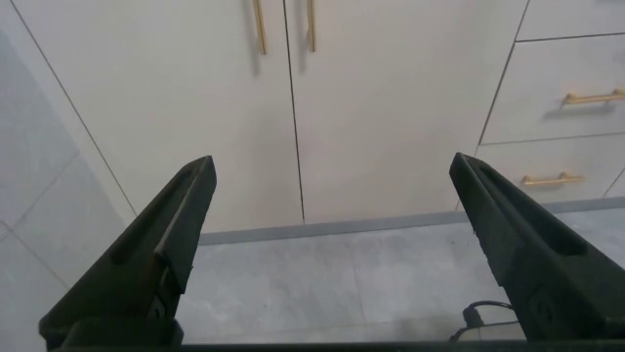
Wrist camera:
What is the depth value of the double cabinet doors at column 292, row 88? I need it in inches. 23.2
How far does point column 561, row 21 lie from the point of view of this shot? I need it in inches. 21.5
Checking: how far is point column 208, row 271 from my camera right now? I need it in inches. 34.3
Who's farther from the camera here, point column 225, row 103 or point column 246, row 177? point column 246, row 177
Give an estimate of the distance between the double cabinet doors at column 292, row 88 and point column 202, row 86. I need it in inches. 6.4
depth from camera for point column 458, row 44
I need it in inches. 22.0
